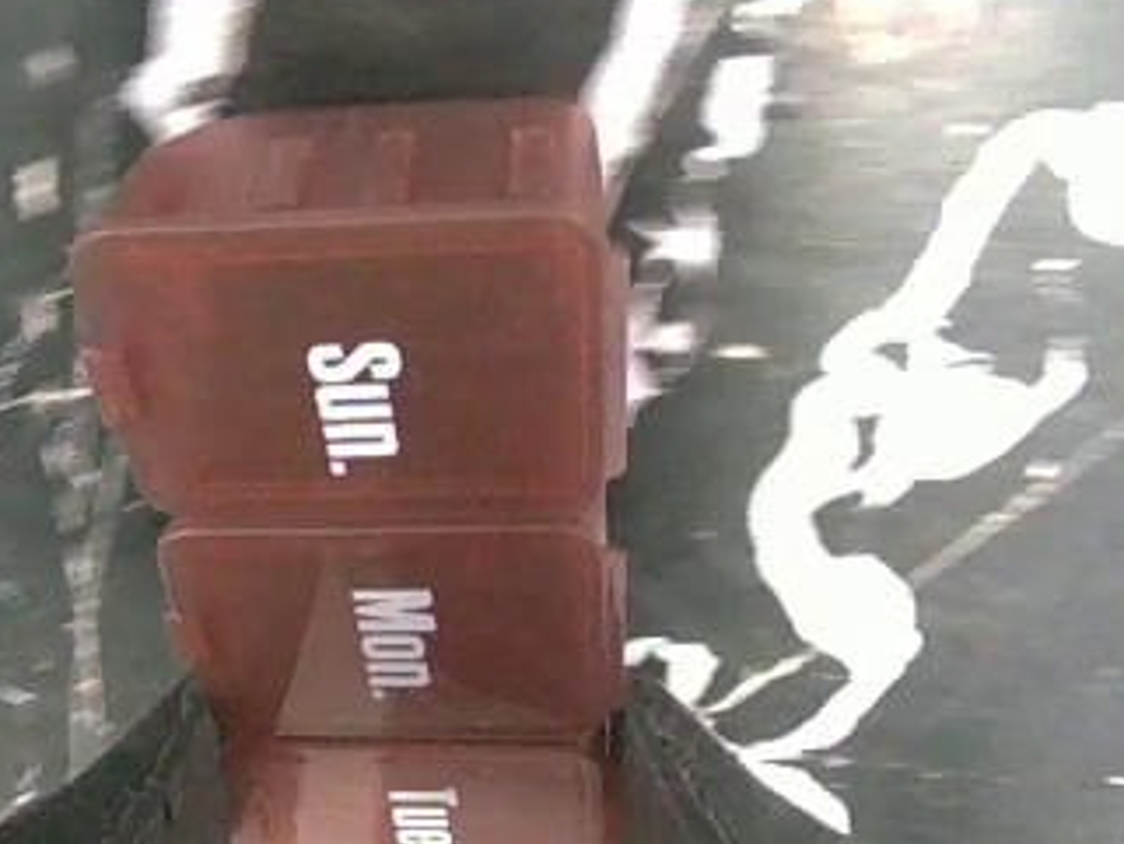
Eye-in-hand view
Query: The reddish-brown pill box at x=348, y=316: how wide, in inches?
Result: 1.6 in
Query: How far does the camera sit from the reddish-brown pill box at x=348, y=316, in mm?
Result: 99 mm
